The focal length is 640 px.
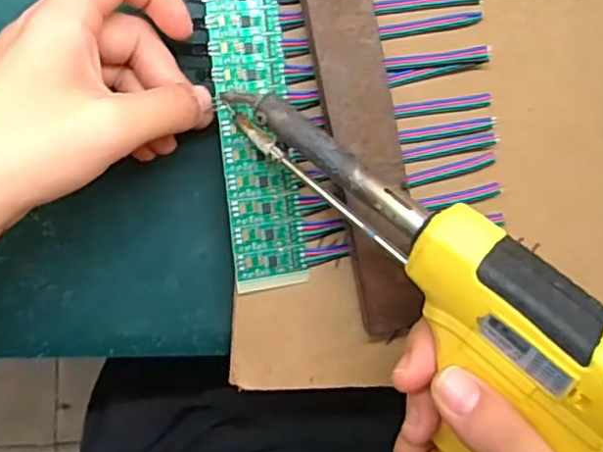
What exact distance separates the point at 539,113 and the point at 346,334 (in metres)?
0.142

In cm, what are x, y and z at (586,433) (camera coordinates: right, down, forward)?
(9.2, 6.4, 20.8)

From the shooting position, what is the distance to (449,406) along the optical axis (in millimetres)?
221

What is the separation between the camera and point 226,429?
16.76 inches

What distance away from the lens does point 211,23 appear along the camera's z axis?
0.909 feet

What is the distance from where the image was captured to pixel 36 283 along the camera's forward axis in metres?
0.310

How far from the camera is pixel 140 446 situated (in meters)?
0.460

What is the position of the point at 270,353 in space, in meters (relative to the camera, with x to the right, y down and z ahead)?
(-0.012, 0.055, 0.304)

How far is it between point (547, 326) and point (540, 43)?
0.159 meters

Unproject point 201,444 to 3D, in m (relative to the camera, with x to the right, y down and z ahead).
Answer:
(-0.059, 0.130, 0.425)

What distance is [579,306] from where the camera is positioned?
20.5 centimetres

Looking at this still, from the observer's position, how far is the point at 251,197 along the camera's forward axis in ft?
0.951

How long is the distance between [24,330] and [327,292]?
5.49 inches

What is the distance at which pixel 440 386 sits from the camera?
0.223m

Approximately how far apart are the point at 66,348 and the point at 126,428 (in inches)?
7.01

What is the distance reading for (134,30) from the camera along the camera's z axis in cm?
27.0

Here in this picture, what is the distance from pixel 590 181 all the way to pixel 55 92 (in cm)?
24.6
